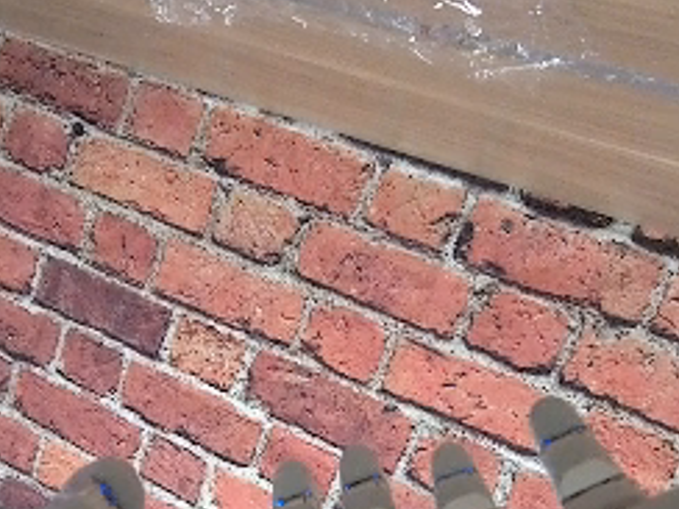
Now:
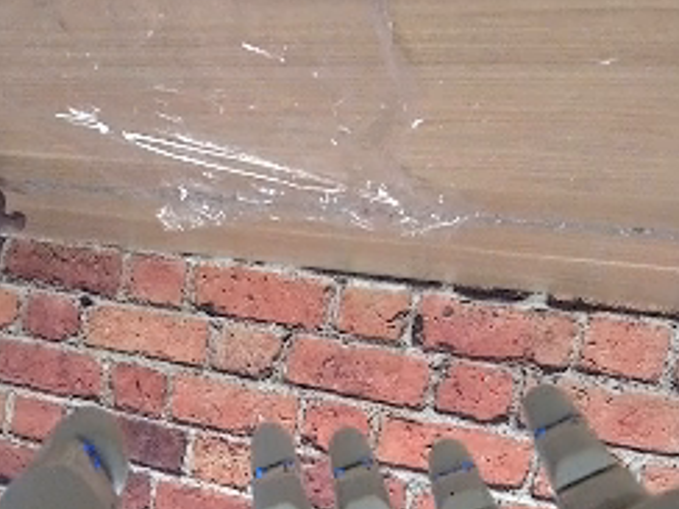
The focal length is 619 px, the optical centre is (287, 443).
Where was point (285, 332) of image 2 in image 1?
[304, 212]
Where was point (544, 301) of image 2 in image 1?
[628, 235]
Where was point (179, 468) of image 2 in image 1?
[156, 351]
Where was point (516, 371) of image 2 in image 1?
[573, 315]
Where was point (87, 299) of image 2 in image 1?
[80, 126]
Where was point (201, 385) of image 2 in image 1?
[196, 257]
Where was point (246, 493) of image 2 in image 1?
[227, 396]
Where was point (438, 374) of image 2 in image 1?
[478, 300]
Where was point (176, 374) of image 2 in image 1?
[169, 238]
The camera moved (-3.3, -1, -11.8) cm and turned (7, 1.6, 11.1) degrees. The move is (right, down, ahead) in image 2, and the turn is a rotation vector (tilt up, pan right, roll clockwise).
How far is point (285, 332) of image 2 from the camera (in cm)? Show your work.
In image 1: (304, 212)
Lens distortion: small, but non-square pixels can throw off triangulation
Depth by eye ≈ 78.9 cm
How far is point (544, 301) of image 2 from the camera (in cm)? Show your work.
In image 1: (628, 235)
Lens distortion: small, but non-square pixels can throw off triangulation
Depth by eye ≈ 71.1 cm
